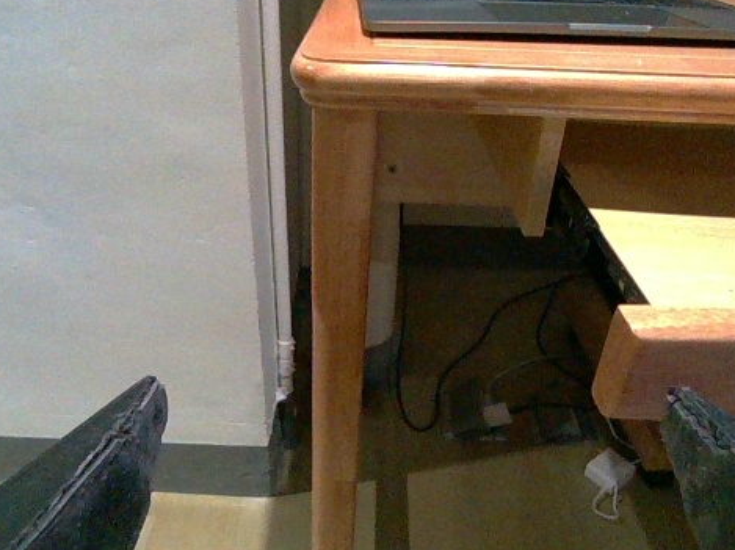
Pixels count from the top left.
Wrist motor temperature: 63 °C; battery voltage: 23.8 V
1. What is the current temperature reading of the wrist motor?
The wrist motor temperature is 63 °C.
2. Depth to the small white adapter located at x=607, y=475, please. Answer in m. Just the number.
1.034
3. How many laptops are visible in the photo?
There is one laptop visible.
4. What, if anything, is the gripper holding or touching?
Nothing.
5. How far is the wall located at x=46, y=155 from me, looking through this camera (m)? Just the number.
0.678
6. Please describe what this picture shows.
The picture shows a wooden desk with a laptop on top and an open drawer or sliding tray, beside a white wall, with cables and small white objects on the floor beneath it and two dark gripper fingers at the lower edges.
